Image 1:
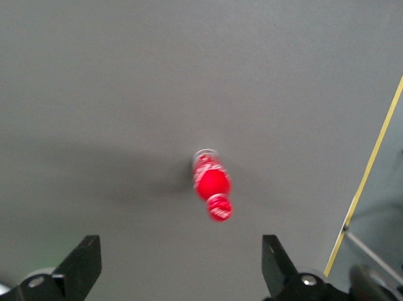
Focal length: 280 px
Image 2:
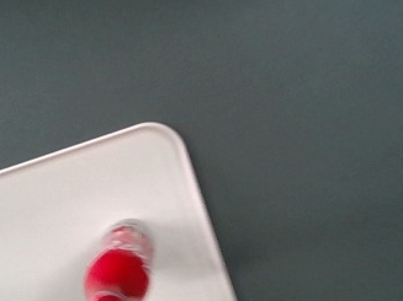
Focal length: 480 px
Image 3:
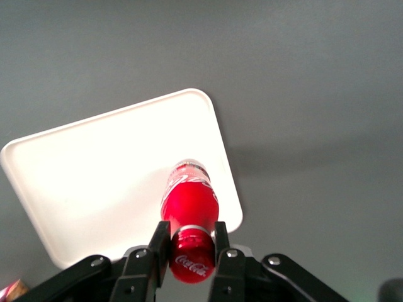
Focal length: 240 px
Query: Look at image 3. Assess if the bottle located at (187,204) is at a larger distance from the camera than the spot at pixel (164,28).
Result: no
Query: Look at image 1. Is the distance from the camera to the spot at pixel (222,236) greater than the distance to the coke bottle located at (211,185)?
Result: yes
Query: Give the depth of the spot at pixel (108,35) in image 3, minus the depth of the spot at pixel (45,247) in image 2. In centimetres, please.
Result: -8.1 cm
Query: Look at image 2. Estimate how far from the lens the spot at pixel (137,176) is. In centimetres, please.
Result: 46.1 cm
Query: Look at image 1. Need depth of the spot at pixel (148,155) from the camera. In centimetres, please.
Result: 48.6 cm
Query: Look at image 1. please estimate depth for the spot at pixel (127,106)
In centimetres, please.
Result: 45.9 cm
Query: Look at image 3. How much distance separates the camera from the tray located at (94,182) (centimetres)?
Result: 42.2 cm
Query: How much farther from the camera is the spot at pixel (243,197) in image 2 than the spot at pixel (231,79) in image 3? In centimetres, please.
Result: 7.3 cm
